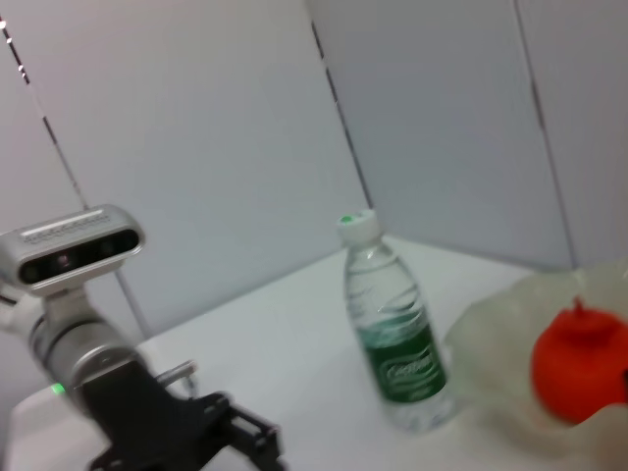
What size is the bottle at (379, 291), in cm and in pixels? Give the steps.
Actual size ≈ 17.7 cm
Edge pixels: (349, 215), (434, 427)
Size in the image = √((434 − 349)² + (427 − 215)²) = 228 px
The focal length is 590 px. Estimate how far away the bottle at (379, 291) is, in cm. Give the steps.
Distance = focal length × actual size / size in the image = 590 × 17.7 / 228 = 45.8 cm
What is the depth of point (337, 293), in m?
0.79
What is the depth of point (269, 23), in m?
0.86
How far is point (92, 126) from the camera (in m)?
0.80
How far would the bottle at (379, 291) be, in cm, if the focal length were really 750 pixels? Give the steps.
Distance = focal length × actual size / size in the image = 750 × 17.7 / 228 = 58.2 cm
